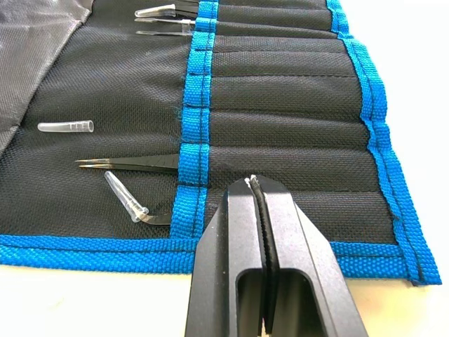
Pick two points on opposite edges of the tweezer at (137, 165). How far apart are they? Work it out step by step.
Physical size ≈ 3.5 cm
Endpoints: (92, 168), (178, 163)
Apparent size = √((178 − 92)² + (168 − 163)²) = 86 px
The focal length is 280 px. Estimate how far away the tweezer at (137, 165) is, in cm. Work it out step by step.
Depth = focal length × physical size ÷ apparent size = 280 × 3.5 ÷ 86 = 11.4 cm
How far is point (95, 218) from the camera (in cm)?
10.3
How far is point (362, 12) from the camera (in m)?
0.163
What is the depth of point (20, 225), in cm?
10.1
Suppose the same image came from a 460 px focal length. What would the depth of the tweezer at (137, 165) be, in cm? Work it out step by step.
Depth = focal length × physical size ÷ apparent size = 460 × 3.5 ÷ 86 = 18.7 cm
